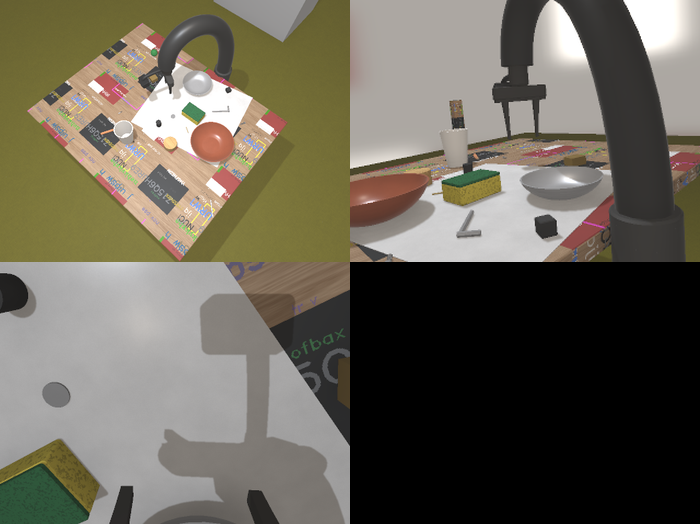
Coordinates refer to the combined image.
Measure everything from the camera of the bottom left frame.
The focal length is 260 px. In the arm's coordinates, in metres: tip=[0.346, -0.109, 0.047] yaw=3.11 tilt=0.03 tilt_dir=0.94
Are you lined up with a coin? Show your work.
Coin: pixel (55, 395)
Going straight down, the gripper lands at: (183, 411)
Offset right in the picture: about -0.103 m
Offset up in the picture: about 0.012 m
Picture right, in the arm's axes = (cos(yaw), sin(yaw)) = (cos(3.11), sin(3.11)) = (-1.000, 0.032)
Picture up, in the arm's axes = (-sin(yaw), cos(yaw)) = (-0.032, -1.000)
Move = offset right * picture right + offset up * picture up = -0.103 * (-1.000, 0.032) + 0.012 * (-0.032, -1.000) = (0.103, -0.015) m
New position = tip + move = (0.346, -0.109) + (0.103, -0.015) = (0.449, -0.124) m
Length of the move = sqrt(0.103^2 + (-0.015)^2) = 0.104 m
Lined up (within 0.02 m)? 0.104 >= 0.02, so no
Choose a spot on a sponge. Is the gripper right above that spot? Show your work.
Sponge: pixel (31, 497)
Going straight down, the gripper lands at: (183, 411)
Offset right in the picture: about -0.117 m
Offset up in the picture: about -0.060 m
Picture right, in the arm's axes = (cos(yaw), sin(yaw)) = (cos(3.11), sin(3.11)) = (-1.000, 0.032)
Picture up, in the arm's axes = (-sin(yaw), cos(yaw)) = (-0.032, -1.000)
Move = offset right * picture right + offset up * picture up = -0.117 * (-1.000, 0.032) + (-0.060) * (-0.032, -1.000) = (0.119, 0.056) m
New position = tip + move = (0.346, -0.109) + (0.119, 0.056) = (0.465, -0.053) m
Length of the move = sqrt(0.119^2 + 0.056^2) = 0.132 m
Lined up (within 0.02 m)? 0.132 >= 0.02, so no
